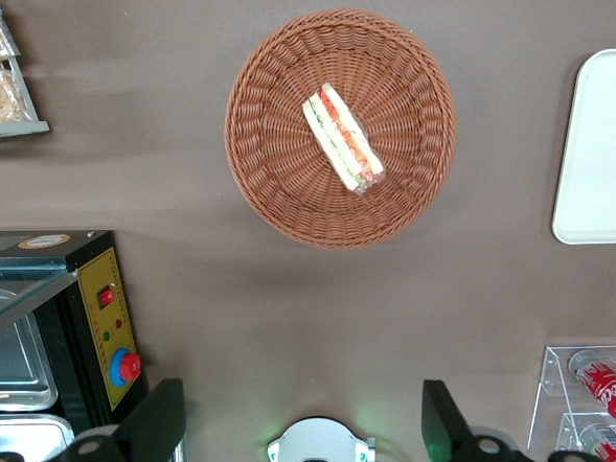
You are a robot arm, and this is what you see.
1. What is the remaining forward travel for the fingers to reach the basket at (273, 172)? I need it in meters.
0.432 m
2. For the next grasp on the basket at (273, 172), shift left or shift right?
Left
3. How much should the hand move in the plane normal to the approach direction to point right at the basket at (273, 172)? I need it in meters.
0.074 m to the left, 0.100 m up
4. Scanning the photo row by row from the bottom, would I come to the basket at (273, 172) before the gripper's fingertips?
No
